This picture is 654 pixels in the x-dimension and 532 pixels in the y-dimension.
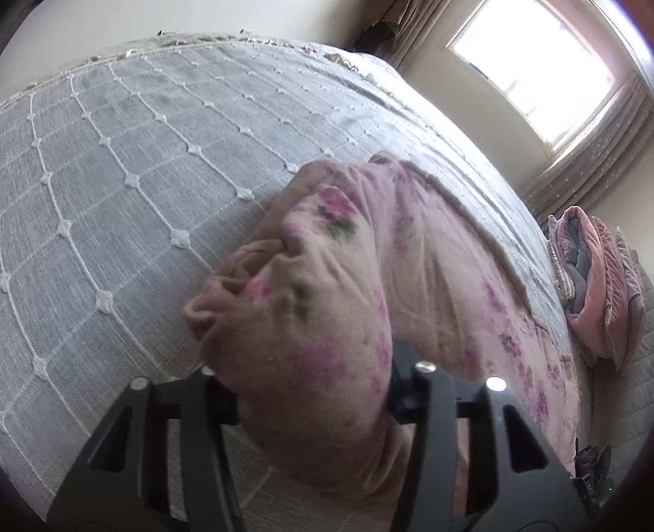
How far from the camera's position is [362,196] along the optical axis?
0.149m

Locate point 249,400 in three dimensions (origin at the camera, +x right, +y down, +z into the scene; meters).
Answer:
(-0.020, 0.041, 0.065)

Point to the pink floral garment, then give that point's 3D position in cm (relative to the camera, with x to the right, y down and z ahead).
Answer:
(327,295), at (0.3, 1.1, 7.7)

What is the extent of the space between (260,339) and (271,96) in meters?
0.351

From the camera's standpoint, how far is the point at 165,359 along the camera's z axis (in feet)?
0.336

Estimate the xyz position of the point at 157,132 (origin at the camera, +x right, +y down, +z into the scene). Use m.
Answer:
(-0.145, -0.116, 0.174)

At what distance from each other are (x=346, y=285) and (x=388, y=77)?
1.133 meters

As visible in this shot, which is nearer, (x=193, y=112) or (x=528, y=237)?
(x=193, y=112)

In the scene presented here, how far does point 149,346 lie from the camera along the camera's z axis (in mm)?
101

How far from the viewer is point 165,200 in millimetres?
148

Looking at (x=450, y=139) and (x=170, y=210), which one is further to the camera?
(x=450, y=139)

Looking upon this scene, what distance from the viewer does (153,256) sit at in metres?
0.126

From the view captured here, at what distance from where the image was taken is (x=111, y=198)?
12.7 centimetres

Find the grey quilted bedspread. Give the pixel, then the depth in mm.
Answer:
(122, 184), 135 mm

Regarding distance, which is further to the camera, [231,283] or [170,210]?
[170,210]

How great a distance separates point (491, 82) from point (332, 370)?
250.1 cm

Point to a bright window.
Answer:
[539,69]

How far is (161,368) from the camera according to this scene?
99 mm

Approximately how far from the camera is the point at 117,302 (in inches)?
4.03

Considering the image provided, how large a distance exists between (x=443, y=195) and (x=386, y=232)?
138 mm
